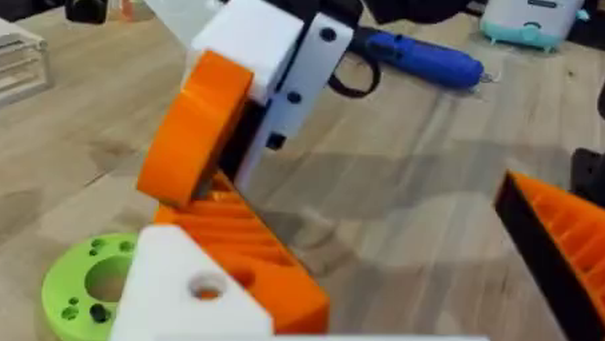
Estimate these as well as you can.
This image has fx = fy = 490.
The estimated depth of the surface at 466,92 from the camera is 65.1 cm.
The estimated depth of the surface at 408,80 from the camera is 65.5 cm.
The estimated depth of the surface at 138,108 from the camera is 50.7 cm.
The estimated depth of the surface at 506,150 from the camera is 55.2 cm.
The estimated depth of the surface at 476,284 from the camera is 38.6 cm.
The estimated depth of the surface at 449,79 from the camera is 64.2 cm.
